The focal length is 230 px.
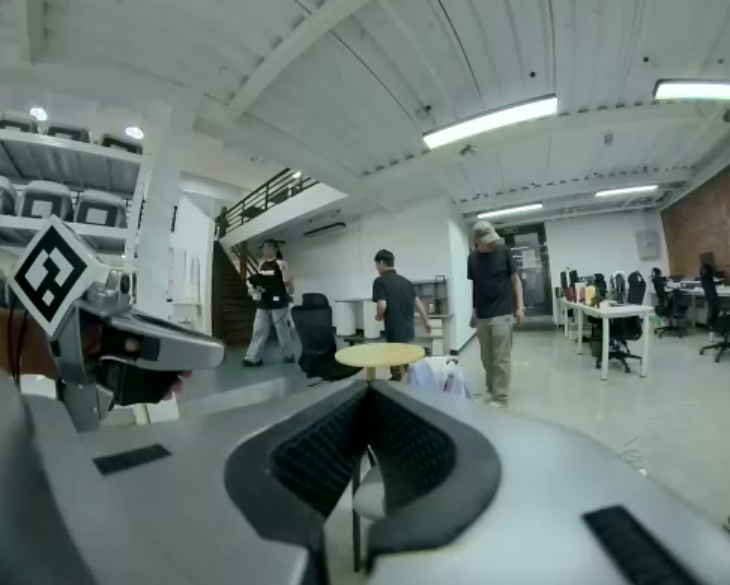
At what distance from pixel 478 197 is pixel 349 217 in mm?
2787

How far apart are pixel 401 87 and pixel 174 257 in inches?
236.15

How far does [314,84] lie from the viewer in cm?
151.7

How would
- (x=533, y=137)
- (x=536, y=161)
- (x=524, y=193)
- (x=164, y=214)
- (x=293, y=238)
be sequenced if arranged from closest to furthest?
(x=164, y=214), (x=533, y=137), (x=536, y=161), (x=524, y=193), (x=293, y=238)

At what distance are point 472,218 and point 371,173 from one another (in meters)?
2.99

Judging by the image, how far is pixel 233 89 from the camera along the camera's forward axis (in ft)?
4.63

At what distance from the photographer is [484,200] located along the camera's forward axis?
3.95 m

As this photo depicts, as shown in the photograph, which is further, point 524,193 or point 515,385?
point 524,193

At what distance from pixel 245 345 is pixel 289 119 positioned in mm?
3500

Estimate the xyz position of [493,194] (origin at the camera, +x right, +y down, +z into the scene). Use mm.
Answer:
(2499, -1873, 3811)

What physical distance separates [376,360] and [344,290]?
378.4 centimetres

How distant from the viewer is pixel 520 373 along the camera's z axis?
93.54 inches

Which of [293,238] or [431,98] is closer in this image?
[431,98]

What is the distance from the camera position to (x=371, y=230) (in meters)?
4.68

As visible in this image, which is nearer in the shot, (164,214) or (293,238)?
(164,214)

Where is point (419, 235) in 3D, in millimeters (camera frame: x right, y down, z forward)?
(1018, -1056, 4061)

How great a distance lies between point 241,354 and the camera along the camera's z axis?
10.479 feet

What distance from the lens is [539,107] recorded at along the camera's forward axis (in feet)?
3.73

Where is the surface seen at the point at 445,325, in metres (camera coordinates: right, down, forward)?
(1.339, 0.565, 3.676)

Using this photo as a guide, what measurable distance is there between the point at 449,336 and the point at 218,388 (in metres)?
3.33

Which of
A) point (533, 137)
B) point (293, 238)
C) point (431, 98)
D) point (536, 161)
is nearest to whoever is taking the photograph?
point (431, 98)

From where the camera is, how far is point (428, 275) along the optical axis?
12.956ft

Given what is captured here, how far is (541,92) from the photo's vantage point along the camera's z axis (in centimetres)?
128.9
